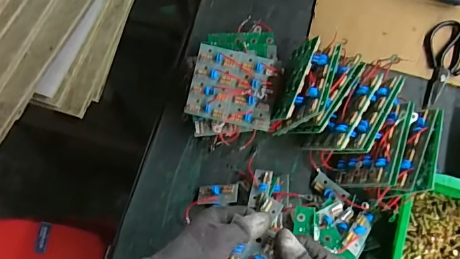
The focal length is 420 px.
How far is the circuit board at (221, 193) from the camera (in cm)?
67.3
